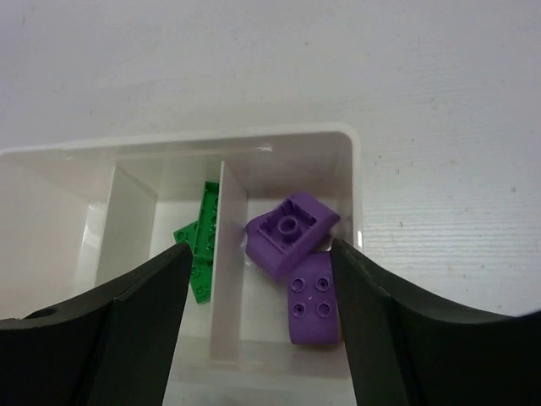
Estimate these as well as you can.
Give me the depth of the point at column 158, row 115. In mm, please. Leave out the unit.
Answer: 338
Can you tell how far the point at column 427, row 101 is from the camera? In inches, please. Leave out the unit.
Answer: 11.2
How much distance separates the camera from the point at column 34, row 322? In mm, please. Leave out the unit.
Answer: 65
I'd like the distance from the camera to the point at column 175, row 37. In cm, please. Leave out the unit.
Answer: 36.3
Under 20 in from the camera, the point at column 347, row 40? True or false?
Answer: true
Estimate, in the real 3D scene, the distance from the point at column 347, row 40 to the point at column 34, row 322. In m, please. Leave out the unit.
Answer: 0.334
